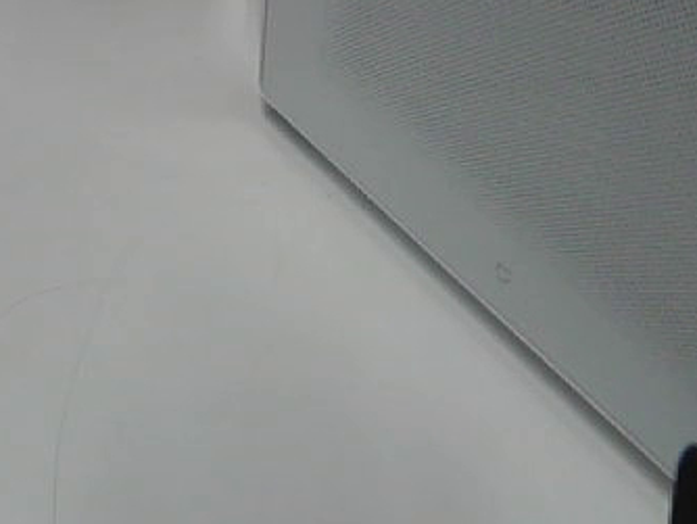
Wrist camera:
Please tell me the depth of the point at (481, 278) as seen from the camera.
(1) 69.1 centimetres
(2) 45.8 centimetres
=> 2
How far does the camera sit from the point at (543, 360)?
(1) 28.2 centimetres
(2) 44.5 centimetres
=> 2
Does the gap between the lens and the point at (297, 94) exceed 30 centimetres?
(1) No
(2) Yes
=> 2
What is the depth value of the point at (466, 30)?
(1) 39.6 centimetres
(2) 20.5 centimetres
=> 1
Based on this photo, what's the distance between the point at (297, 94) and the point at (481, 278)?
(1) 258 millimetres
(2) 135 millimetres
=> 2
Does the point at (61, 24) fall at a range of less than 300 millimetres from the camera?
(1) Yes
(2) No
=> 2
